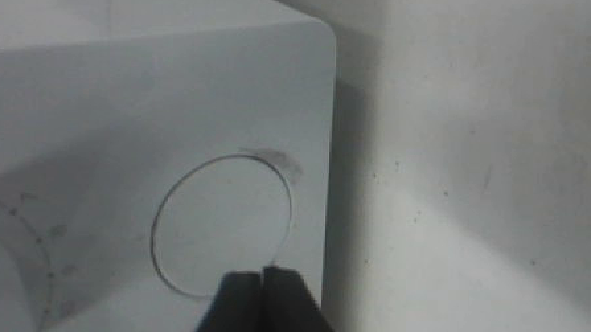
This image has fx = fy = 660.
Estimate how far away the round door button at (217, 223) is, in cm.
15.9
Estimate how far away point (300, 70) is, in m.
0.151
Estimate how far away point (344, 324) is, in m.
0.198
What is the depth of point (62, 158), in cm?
13.0
